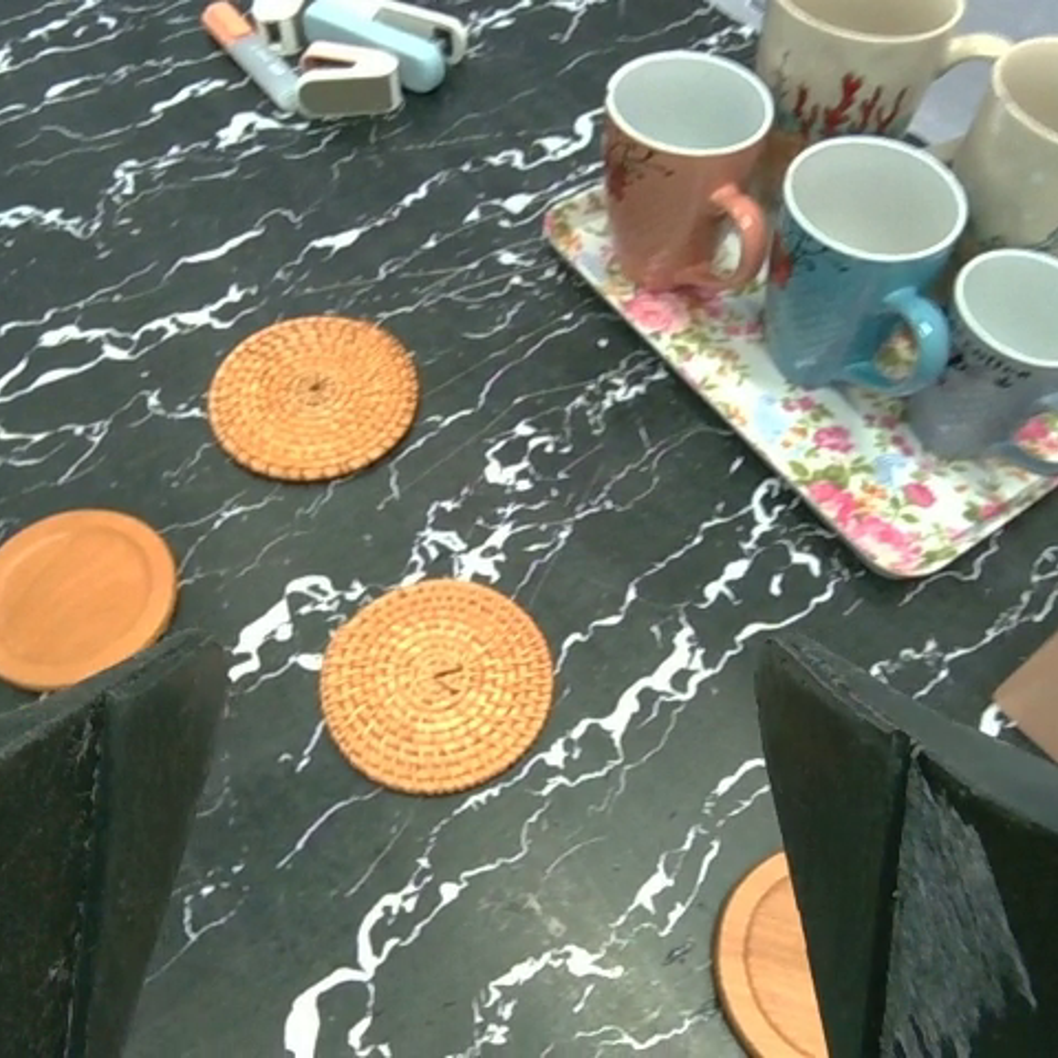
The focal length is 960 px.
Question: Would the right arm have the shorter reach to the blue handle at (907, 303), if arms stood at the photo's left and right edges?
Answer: yes

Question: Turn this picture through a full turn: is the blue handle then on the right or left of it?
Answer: right

